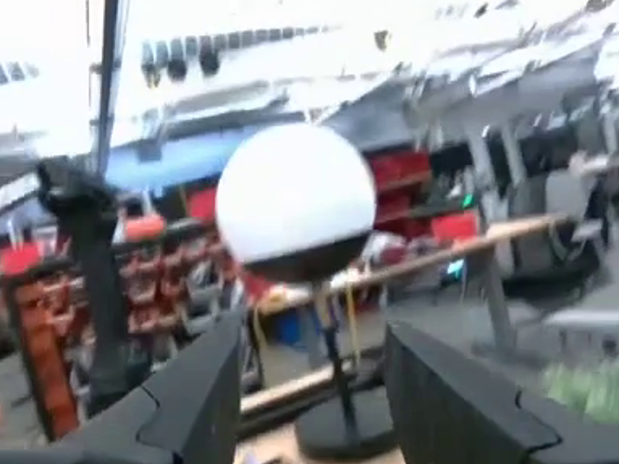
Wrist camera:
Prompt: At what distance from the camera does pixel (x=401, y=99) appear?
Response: about 527.4 centimetres

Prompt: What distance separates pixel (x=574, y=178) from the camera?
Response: about 319.2 centimetres

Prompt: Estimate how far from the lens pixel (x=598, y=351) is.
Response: about 151.1 centimetres

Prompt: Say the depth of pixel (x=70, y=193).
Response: about 65.7 centimetres

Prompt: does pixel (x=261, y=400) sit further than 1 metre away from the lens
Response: no

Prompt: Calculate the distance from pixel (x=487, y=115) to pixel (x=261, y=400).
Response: about 500.5 centimetres

